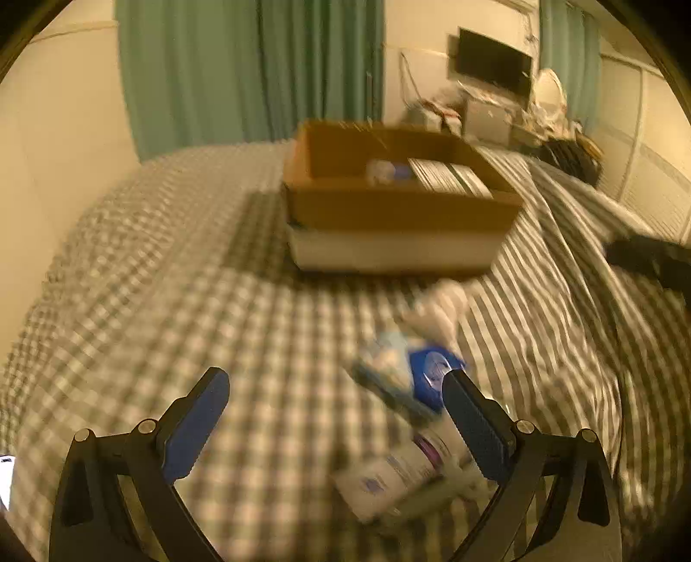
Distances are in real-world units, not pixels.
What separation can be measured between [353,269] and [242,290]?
10.4 cm

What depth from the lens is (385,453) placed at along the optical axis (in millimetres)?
140

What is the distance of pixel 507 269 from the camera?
0.910 feet

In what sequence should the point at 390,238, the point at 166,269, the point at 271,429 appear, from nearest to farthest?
1. the point at 271,429
2. the point at 390,238
3. the point at 166,269

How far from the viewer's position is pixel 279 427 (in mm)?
143

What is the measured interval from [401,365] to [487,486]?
108 mm

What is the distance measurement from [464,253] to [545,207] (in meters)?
0.29

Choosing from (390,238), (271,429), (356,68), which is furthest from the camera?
(356,68)

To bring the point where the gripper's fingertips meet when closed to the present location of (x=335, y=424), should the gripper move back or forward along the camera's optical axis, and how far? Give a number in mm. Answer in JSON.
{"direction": "forward", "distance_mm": 22}

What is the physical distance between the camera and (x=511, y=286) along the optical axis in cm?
25.9

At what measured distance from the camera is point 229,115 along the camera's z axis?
100.7 cm

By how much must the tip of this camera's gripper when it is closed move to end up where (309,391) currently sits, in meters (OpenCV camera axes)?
(-0.017, 0.028, 0.038)

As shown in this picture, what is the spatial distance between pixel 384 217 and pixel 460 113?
1912mm

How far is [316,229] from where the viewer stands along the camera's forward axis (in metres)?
0.21

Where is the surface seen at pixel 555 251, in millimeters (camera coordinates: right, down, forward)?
(328, -67, 292)

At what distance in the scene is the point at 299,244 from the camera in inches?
8.96

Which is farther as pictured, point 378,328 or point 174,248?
point 174,248

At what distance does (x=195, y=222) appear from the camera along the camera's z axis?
323 millimetres

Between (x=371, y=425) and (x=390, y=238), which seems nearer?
(x=371, y=425)

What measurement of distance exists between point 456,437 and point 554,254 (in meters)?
0.32

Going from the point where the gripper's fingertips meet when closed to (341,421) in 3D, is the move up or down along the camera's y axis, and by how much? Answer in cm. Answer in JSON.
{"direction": "down", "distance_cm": 4.4}

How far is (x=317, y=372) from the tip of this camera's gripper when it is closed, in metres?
0.06

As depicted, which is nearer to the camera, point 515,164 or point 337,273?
point 337,273

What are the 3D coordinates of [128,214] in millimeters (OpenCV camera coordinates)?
(-301, -119, 288)

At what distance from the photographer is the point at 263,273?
24.8cm

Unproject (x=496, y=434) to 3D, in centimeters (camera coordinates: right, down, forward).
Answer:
(4.8, 4.1, 6.1)

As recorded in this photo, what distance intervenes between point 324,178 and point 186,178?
0.25 m
